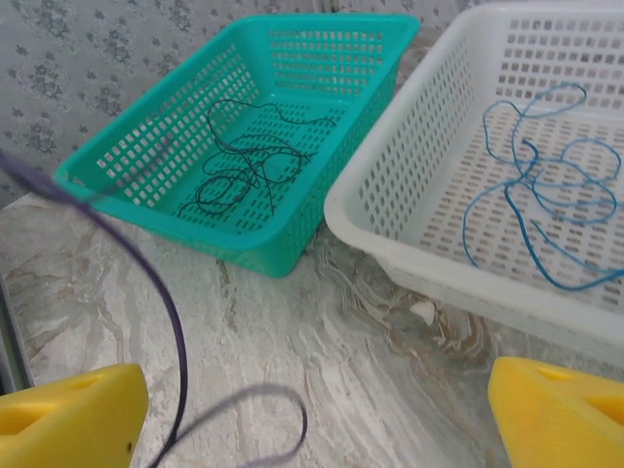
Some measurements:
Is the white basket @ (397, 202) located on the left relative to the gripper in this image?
nope

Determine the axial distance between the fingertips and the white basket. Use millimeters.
That'd be 242 mm.

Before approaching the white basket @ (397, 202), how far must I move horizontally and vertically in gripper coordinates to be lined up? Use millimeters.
It's 73 mm right and 44 mm down in the gripper's frame.

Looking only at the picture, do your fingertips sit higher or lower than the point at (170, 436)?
In the picture, the fingertips appear higher than the point at (170, 436).

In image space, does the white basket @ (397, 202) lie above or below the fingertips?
The white basket @ (397, 202) appears above the fingertips in the picture.

